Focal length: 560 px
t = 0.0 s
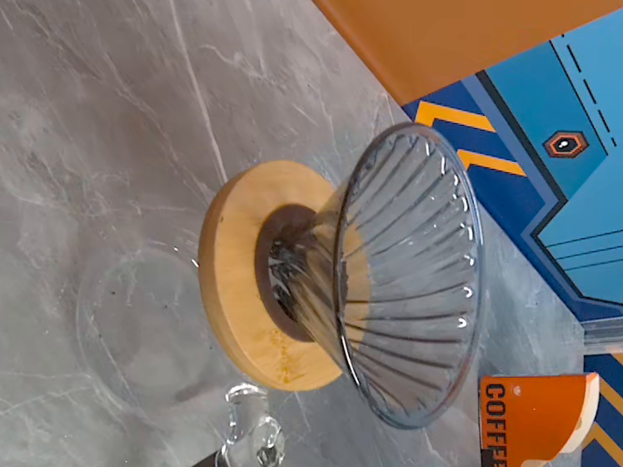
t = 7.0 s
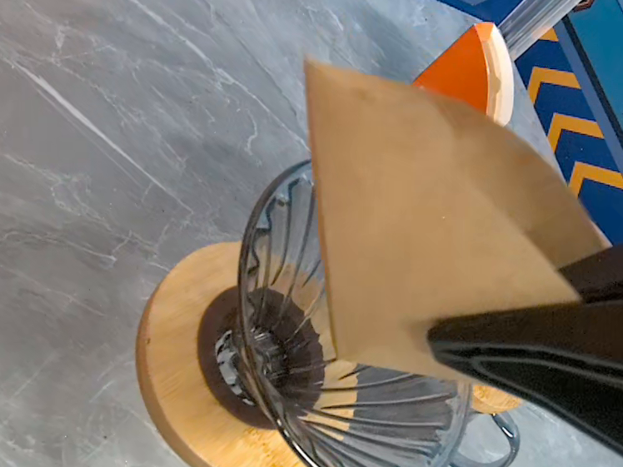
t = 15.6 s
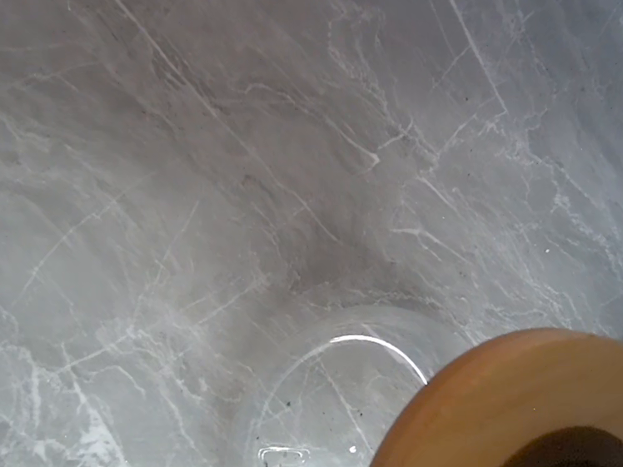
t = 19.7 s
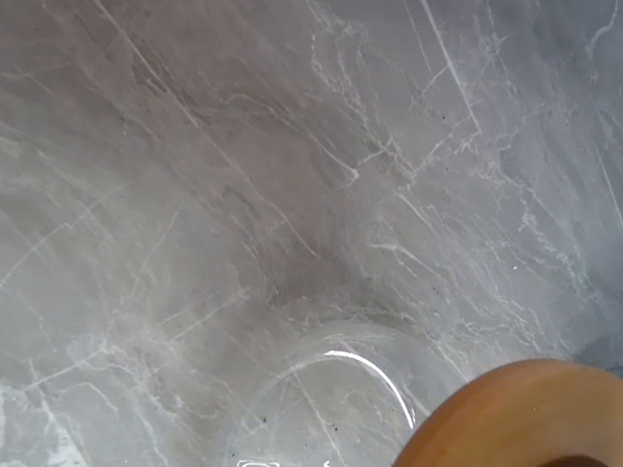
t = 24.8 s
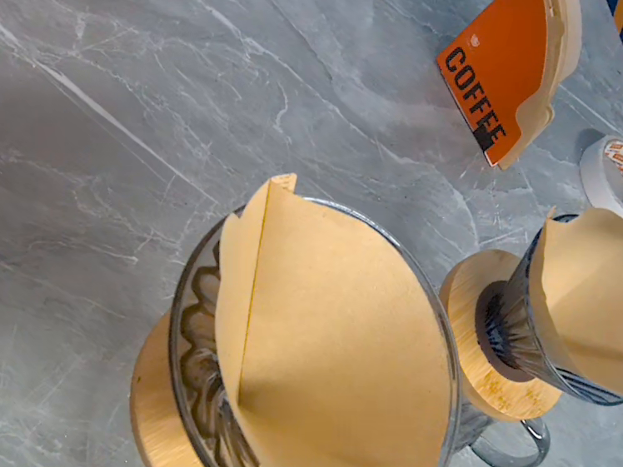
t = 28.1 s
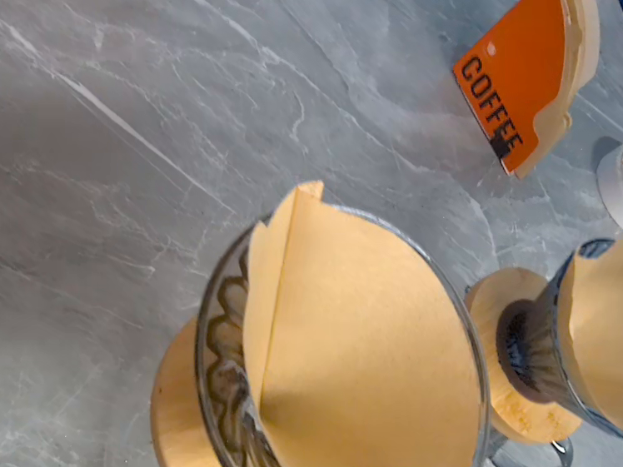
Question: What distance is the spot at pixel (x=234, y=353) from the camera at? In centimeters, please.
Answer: About 15.3 centimetres

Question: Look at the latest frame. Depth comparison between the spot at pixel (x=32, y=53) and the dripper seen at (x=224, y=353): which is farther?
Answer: The spot at pixel (x=32, y=53)

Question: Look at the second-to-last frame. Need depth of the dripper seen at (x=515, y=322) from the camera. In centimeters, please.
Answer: About 28.1 centimetres

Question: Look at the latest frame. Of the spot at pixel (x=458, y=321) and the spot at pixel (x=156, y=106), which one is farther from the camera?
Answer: The spot at pixel (x=156, y=106)

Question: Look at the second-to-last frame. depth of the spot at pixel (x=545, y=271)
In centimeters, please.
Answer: About 25.8 centimetres

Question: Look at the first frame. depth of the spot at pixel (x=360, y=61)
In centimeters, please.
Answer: About 54.9 centimetres

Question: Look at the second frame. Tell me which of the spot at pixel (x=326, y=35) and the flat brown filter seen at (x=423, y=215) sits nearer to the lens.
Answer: The flat brown filter seen at (x=423, y=215)

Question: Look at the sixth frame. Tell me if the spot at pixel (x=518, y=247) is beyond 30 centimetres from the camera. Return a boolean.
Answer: True

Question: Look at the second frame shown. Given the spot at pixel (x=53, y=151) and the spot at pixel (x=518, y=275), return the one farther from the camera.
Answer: The spot at pixel (x=53, y=151)

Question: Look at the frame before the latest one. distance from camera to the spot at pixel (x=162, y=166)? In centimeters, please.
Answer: About 39.2 centimetres

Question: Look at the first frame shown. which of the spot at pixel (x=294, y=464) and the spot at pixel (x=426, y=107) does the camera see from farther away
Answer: The spot at pixel (x=426, y=107)

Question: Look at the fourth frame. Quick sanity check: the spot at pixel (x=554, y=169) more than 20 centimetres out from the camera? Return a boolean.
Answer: True

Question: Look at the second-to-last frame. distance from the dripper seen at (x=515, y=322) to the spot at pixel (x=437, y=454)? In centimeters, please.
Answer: About 12.1 centimetres

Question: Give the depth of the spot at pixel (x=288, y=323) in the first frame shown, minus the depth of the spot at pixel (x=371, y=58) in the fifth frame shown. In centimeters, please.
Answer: -27.7 centimetres

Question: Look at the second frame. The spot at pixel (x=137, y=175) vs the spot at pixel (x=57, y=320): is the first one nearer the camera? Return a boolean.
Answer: False

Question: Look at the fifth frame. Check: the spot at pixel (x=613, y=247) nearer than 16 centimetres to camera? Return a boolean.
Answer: False

